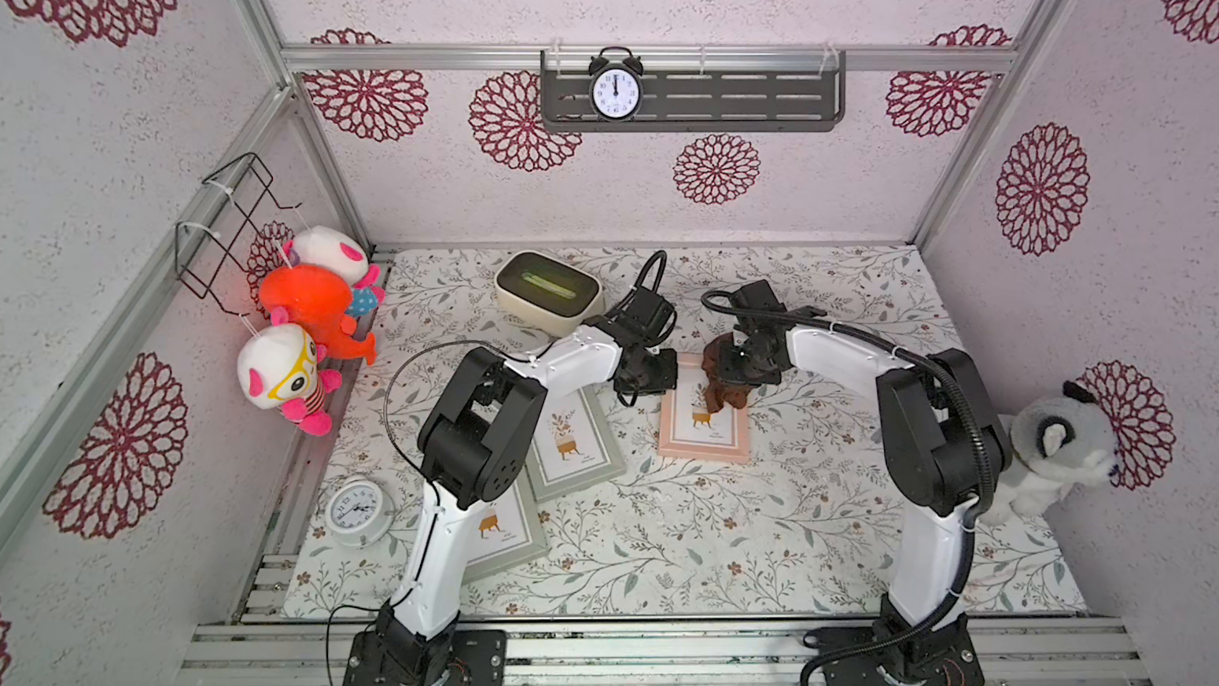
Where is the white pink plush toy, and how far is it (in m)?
(329, 248), 0.958 m
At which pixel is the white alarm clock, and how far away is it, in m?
(360, 510), 0.847 m
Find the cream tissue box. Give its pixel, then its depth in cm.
(534, 292), 107.9 cm
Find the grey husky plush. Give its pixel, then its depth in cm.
(1069, 441), 73.9 cm
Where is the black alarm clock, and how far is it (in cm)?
(616, 74), 90.7 cm
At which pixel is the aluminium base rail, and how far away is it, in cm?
(1068, 660), 77.1 cm
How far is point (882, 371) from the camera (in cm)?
56.9
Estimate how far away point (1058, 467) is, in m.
0.751
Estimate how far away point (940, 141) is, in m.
1.097
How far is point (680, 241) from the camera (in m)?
1.277
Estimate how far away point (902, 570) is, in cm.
64.3
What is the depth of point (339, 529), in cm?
82.2
